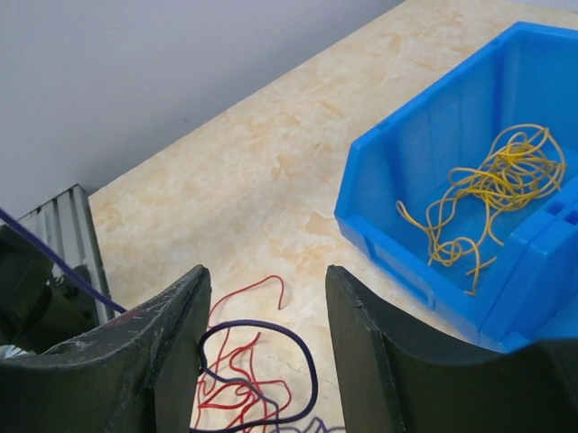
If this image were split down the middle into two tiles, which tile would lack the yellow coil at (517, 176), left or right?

left

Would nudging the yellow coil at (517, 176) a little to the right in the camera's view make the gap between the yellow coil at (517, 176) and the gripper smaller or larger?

larger

